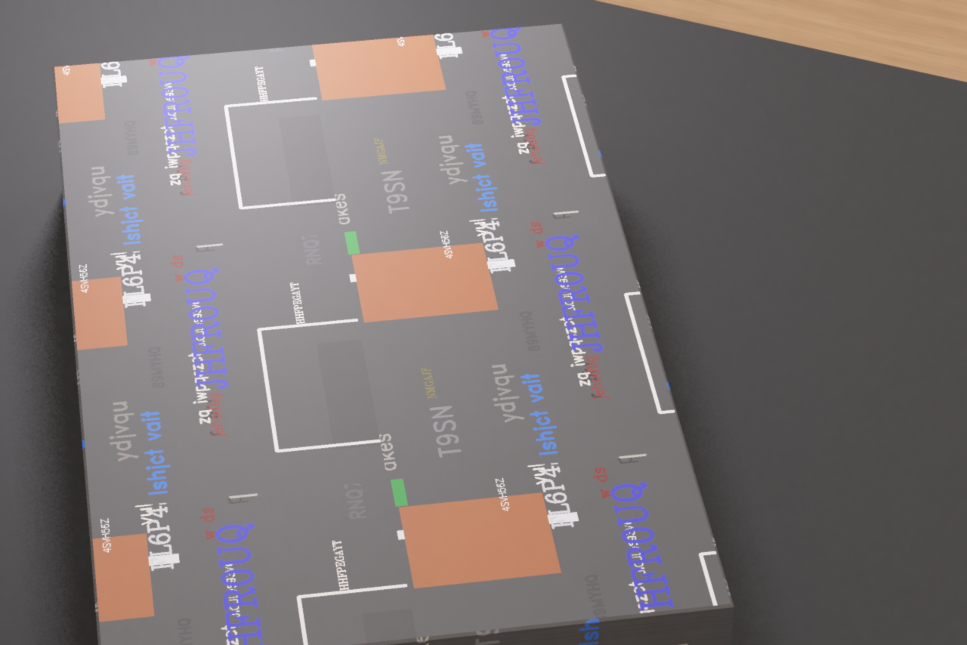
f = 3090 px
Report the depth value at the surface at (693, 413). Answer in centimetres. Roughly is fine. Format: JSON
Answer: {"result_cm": 105}
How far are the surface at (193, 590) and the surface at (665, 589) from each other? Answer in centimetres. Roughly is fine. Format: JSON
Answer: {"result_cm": 14}
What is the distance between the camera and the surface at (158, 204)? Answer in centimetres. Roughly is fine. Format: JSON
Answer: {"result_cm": 105}
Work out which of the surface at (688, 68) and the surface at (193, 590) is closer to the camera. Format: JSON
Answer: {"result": "surface at (193, 590)"}
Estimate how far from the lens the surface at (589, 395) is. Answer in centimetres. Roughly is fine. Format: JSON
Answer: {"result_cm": 98}
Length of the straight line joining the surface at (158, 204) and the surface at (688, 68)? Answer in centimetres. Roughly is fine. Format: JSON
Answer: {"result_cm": 25}
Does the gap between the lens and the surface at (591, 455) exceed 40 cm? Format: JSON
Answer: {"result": true}
